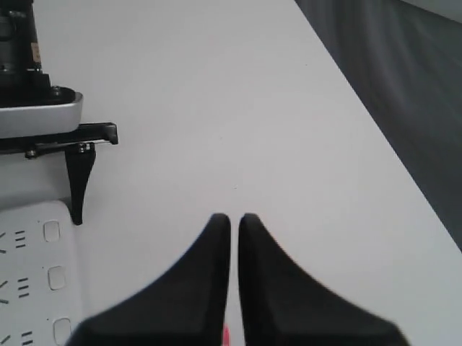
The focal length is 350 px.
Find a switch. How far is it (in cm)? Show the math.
Location: (56, 277)
Opposite edges: (57, 267), (57, 290)
Size in the image = 290 - 267 = 23 px
True size: about 1.8 cm
Depth = focal length * true size / size in the image = 350 * 1.8 / 23 = 27.4 cm
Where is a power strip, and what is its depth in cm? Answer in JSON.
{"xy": [40, 298], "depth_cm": 28.6}
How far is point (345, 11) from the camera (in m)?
1.14
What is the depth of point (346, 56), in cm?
115.0
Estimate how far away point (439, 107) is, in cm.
95.3
